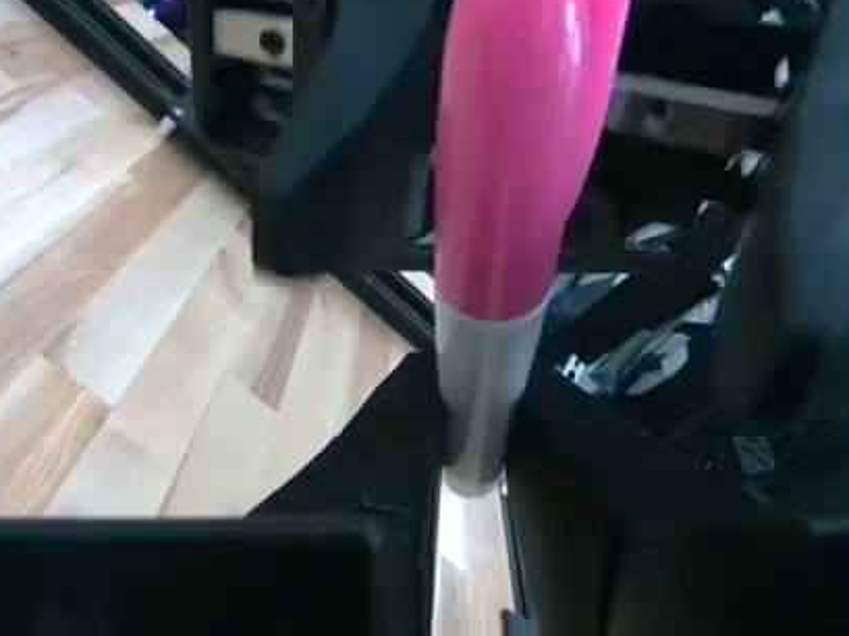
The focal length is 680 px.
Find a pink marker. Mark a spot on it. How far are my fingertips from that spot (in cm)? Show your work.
Where the fingertips would meet: at (475, 386), depth ~ 11.0 cm
Pink marker: at (540, 11), depth ~ 5.5 cm
Ahead = object depth - fingertip depth = 5.5 - 11.0 = -5.5 cm
Right of the fingertips ~ 0.0 cm
Down from the fingertips ~ -4.0 cm
Distance = sqrt(ahead**2 + right**2 + down**2) = sqrt((-5.5)**2 + 0.0**2 + (-4.0)**2) = 6.8 cm
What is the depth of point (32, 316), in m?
0.335
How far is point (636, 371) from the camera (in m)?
2.617
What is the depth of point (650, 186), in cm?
14.2
